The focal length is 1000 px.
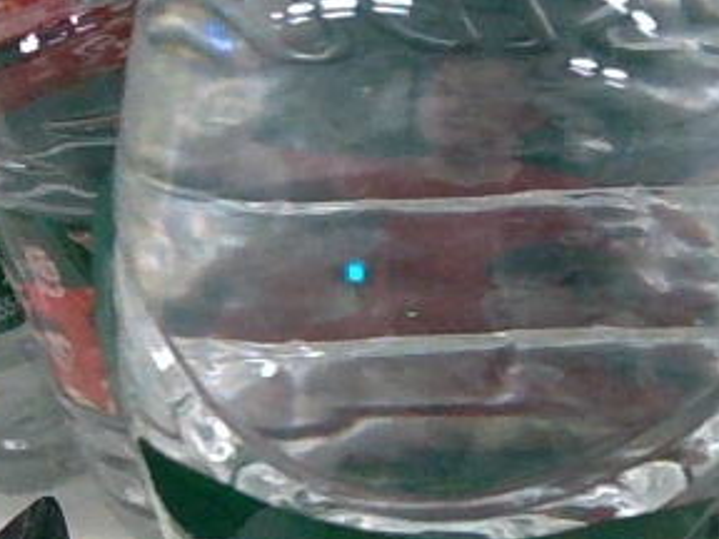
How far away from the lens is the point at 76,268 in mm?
174

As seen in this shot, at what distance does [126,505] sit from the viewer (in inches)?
9.41

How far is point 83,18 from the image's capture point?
0.15 m

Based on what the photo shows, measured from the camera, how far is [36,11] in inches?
5.85

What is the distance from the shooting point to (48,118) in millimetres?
159

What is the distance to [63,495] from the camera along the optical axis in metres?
0.27

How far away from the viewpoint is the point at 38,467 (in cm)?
26.4
